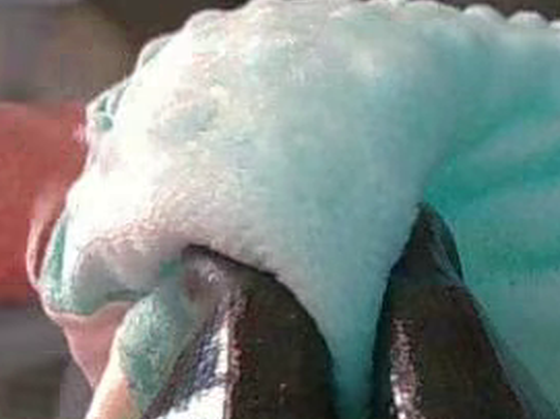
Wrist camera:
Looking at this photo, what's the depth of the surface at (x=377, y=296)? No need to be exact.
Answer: 7 centimetres
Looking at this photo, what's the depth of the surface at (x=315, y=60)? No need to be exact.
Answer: 10 centimetres
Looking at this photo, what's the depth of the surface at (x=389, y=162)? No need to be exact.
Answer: 9 centimetres
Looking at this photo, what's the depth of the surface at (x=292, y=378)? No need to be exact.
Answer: 6 centimetres
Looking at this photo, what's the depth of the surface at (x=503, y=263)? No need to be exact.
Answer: 11 centimetres
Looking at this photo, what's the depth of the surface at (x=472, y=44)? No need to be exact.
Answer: 12 centimetres
